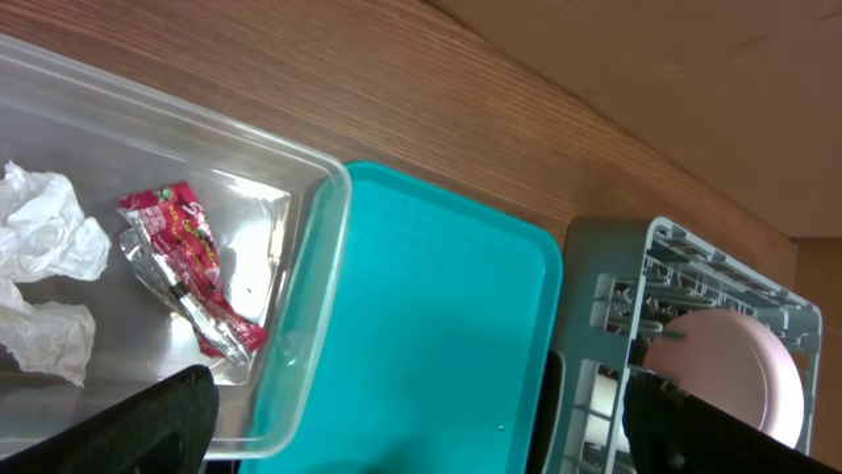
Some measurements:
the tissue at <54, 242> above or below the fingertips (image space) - above
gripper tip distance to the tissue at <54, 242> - 28.4 centimetres
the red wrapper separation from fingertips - 26.4 centimetres
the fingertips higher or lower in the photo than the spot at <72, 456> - higher
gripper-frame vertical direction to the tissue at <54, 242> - down
